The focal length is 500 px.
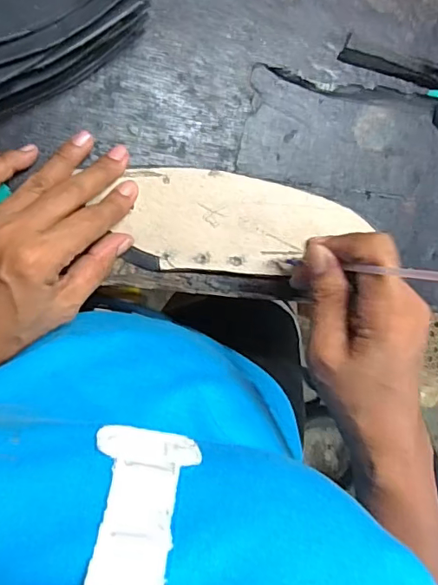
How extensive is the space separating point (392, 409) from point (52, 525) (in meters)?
0.184

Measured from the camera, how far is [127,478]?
20.0 centimetres

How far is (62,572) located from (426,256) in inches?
11.94

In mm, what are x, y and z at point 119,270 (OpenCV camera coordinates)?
(-66, -17, 319)

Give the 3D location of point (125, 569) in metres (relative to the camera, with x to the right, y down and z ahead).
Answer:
(-0.032, 0.085, 0.173)

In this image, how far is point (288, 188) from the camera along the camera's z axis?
0.337 metres

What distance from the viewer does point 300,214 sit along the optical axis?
0.338 metres

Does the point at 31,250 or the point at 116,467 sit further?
the point at 31,250

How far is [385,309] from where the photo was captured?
268mm

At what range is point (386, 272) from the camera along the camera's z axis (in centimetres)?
26.5

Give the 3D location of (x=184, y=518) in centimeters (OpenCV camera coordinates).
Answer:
(-1.5, 7.8, 19.6)

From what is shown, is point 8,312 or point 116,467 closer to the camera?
point 116,467

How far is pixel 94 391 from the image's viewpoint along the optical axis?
0.276m

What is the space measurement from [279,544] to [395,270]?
13.6 centimetres

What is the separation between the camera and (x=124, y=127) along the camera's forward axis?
30.8 centimetres

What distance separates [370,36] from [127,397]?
0.955 ft

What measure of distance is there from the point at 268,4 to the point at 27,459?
0.311 metres

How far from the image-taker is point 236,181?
0.326 m

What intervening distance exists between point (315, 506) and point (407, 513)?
0.338 feet

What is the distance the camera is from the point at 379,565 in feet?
0.746
